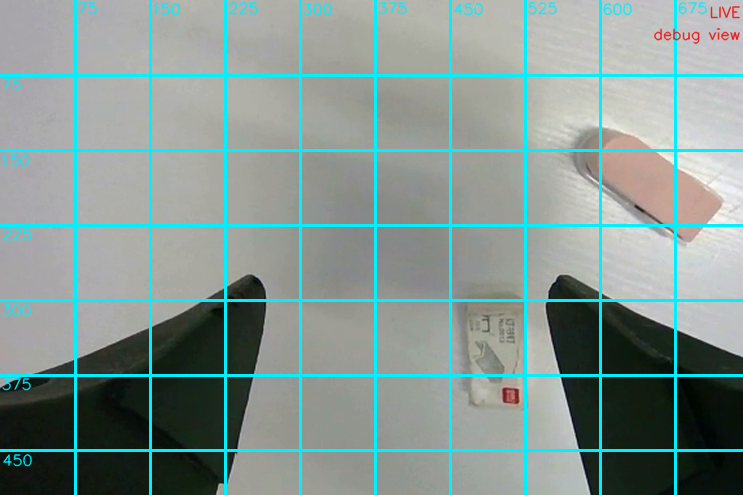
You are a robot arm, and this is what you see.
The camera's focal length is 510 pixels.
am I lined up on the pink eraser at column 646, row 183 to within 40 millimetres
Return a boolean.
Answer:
false
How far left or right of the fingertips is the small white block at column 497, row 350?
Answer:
right 45 millimetres
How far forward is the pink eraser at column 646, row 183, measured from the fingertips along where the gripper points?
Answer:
68 millimetres
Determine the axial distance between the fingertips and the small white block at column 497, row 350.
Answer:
35 millimetres
